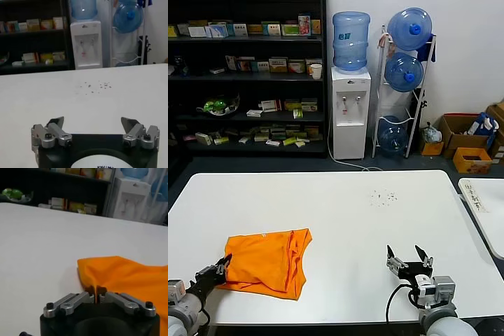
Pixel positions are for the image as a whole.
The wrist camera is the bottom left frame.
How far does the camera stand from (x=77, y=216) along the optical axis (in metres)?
0.548

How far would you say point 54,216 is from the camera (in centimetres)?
51.0

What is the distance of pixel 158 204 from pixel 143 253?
5.779 ft

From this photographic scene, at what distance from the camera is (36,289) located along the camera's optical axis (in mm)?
227

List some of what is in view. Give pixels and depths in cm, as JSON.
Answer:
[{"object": "T-shirt", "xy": [154, 286], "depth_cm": 26.3}]

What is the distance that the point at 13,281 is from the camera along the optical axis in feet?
0.771

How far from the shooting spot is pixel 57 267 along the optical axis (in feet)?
0.917

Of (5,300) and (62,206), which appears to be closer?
(5,300)

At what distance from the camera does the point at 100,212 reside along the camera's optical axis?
1.829 metres

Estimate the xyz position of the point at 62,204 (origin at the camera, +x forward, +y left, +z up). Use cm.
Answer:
(171.5, 24.1, 54.1)

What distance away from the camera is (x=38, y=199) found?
179.2 cm

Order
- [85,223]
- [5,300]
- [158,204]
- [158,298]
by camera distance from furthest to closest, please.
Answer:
[158,204]
[85,223]
[158,298]
[5,300]

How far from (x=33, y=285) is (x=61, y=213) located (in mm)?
365

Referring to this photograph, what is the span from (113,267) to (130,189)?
132.8 cm

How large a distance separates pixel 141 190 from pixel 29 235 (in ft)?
4.404

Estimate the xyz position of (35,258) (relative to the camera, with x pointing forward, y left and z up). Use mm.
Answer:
(294, 95, -13)

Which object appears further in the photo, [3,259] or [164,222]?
[164,222]

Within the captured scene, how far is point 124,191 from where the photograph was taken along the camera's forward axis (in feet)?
4.580
